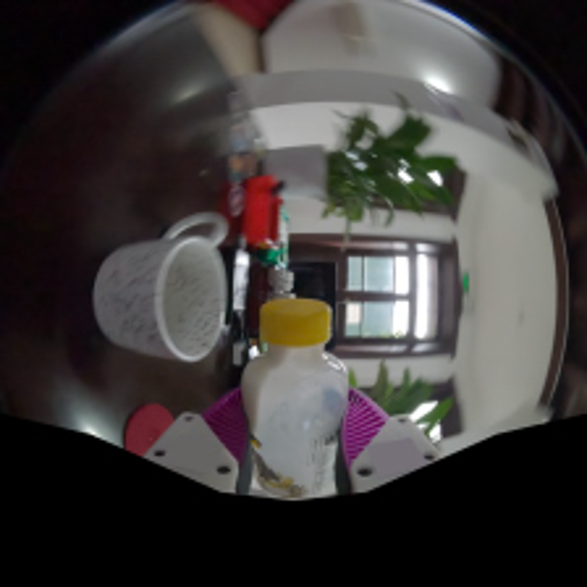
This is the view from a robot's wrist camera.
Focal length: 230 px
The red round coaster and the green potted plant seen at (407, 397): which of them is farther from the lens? The green potted plant
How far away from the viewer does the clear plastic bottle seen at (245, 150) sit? 39.5 cm
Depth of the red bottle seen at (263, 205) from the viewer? 41.1 cm
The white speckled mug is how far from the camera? 19.4 cm
